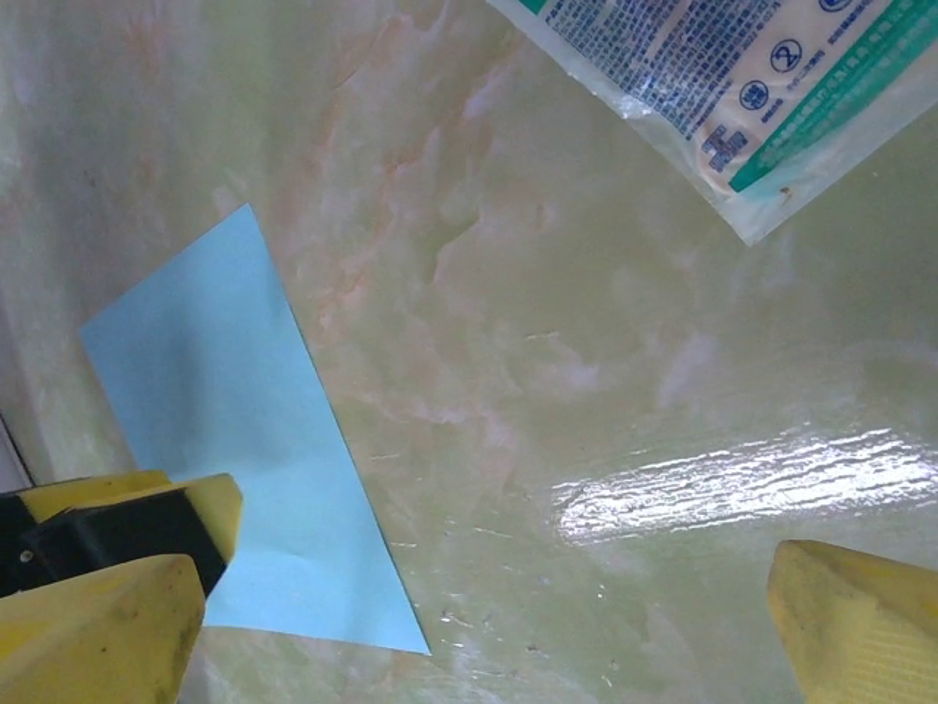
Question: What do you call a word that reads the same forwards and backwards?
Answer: It's called a palindrome.

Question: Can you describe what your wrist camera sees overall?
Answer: I'm looking down at a glossy, marbled greenish surface with a flat light blue piece that looks like paper on the left. A plastic packet with blue print and a green stripe pokes in at the top right. Yellow gripper fingers show at the lower left and lower right.

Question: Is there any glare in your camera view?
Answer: Yes, a bright reflection at lower right.

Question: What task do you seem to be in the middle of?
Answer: Unclear; perhaps reaching for the blue sheet.

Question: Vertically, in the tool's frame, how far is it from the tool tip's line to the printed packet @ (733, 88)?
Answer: up: 73 mm

